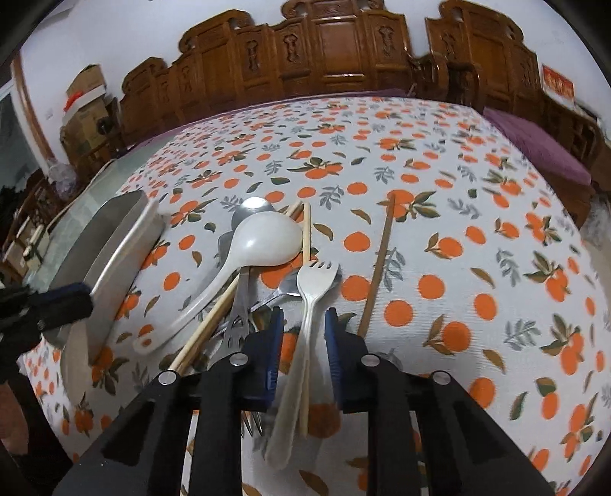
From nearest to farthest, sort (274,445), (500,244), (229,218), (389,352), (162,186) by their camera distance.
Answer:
1. (274,445)
2. (389,352)
3. (500,244)
4. (229,218)
5. (162,186)

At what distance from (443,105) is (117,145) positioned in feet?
7.115

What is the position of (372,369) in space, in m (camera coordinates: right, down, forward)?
(0.024, 0.039, 0.073)

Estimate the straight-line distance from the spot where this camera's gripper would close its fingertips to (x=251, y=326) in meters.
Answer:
0.038

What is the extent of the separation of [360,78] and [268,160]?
3.233 ft

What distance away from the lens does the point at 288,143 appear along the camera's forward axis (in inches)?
13.17

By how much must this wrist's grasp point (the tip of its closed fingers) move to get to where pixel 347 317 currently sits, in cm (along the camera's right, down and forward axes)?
(2.7, 0.2, 1.8)

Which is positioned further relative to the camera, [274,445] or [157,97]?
[157,97]

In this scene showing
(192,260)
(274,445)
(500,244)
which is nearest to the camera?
(274,445)

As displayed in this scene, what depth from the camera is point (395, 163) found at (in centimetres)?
25.2

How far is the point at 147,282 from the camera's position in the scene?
0.202 meters

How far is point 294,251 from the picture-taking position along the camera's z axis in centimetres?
18.5

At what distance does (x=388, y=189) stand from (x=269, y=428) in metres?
0.229

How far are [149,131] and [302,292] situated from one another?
192.6cm

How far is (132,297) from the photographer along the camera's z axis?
0.193 metres

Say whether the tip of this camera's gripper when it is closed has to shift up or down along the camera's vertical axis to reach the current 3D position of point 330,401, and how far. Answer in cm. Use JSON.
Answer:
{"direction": "down", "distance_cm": 4.5}

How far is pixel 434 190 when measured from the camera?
8.28 inches

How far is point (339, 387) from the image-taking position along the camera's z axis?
7.1 cm

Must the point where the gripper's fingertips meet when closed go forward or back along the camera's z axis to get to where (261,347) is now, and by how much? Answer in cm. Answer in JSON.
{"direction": "back", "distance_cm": 4.1}

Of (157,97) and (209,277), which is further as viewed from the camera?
(157,97)

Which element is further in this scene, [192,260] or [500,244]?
[192,260]

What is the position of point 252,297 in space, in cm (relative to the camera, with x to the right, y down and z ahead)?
(-3.8, 3.0, 17.1)

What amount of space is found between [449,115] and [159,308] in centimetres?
58.7

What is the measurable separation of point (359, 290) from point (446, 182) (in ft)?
0.558

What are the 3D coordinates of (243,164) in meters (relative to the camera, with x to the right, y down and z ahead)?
(-0.089, -0.137, 0.319)

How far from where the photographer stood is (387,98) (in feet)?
1.507

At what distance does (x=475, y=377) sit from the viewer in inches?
3.99
